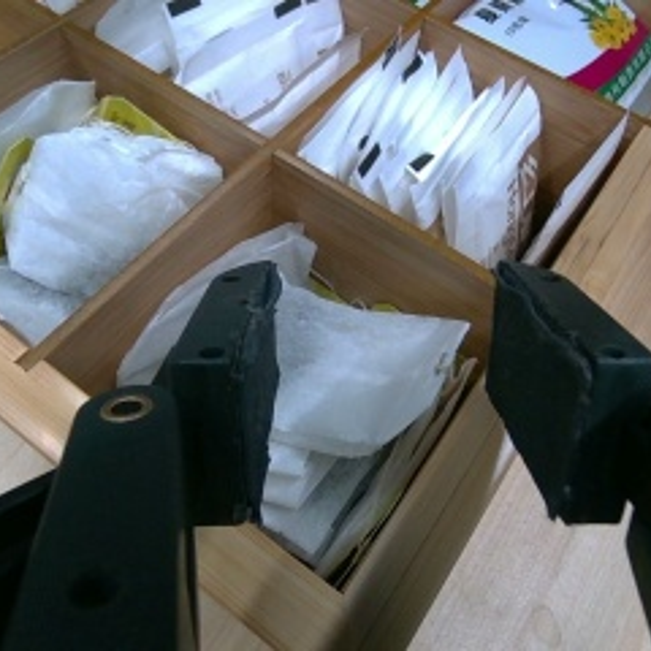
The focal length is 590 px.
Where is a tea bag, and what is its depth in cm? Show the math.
Position in the image: (109, 183)
Edge pixels: (12, 263), (155, 138)
Apparent span = sqrt((155 - 12)**2 + (263 - 138)**2) = 190 px
Real span ~ 4.5 cm
Distance = focal length * real span / apparent span = 590 * 4.5 / 190 = 14.0 cm
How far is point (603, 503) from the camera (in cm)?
7.8
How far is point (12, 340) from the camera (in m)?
0.107
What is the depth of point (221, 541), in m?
0.094
